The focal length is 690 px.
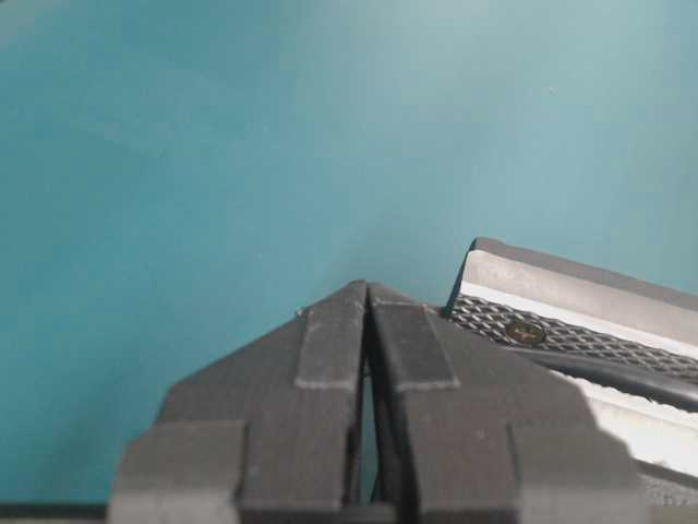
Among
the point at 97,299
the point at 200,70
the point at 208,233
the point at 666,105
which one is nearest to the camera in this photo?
the point at 97,299

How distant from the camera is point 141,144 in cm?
26.1

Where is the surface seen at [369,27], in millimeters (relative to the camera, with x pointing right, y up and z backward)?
(15, 106, -320)

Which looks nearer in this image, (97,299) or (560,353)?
(560,353)

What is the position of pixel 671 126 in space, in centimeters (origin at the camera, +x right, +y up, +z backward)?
(14.8, 5.8, -30.6)

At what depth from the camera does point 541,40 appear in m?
0.33

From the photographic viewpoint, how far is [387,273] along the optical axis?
24.0 cm

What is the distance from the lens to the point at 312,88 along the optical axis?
291mm

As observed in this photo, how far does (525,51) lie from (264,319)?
190mm

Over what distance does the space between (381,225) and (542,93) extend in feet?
0.37

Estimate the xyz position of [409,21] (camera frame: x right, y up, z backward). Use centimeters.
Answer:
(3.4, 11.1, -32.6)

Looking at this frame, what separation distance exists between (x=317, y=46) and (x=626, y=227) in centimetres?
15.1

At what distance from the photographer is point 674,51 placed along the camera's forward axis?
33.9cm

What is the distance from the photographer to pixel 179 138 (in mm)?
266

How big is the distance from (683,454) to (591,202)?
0.646 feet

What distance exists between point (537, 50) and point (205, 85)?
0.16 meters

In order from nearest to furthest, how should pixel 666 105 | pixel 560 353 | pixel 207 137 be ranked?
1. pixel 560 353
2. pixel 207 137
3. pixel 666 105

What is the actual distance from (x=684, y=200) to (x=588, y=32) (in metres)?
0.11

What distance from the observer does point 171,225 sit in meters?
0.24

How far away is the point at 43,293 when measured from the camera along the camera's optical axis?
21.9 cm

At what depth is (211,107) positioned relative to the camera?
0.912 ft

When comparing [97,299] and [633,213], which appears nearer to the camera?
[97,299]
